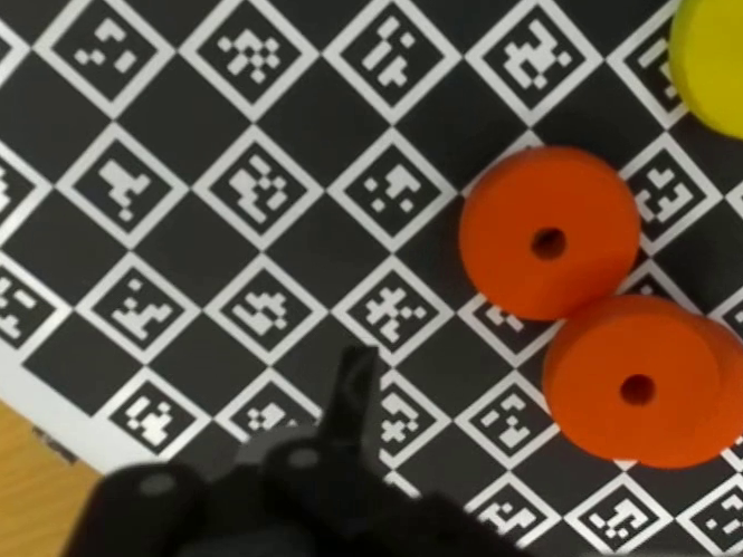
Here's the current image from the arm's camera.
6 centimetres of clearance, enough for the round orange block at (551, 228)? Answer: yes
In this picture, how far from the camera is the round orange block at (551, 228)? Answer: 17.4 centimetres
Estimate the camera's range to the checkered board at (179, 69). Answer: 16.3 centimetres
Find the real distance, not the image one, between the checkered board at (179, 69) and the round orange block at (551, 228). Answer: 8.2 centimetres
